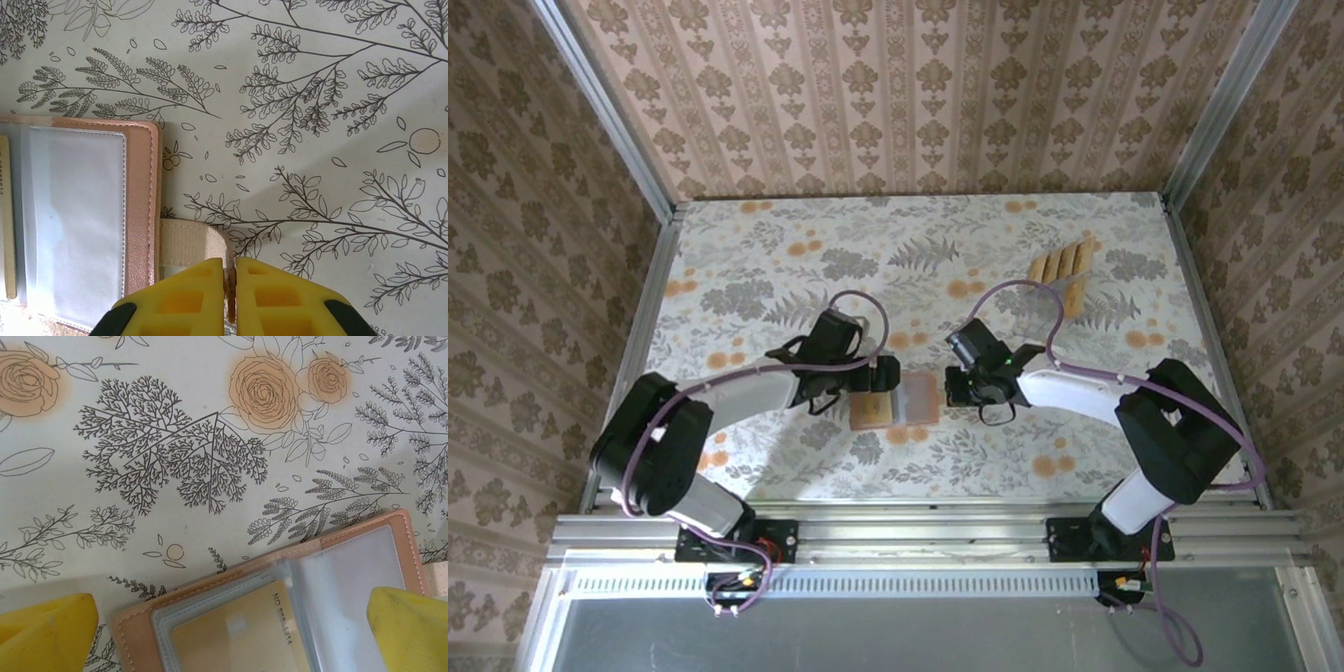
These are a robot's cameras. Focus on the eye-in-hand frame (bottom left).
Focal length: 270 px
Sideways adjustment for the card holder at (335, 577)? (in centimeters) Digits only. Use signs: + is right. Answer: +5.3
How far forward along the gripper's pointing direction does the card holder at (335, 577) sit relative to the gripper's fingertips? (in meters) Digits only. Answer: 0.037
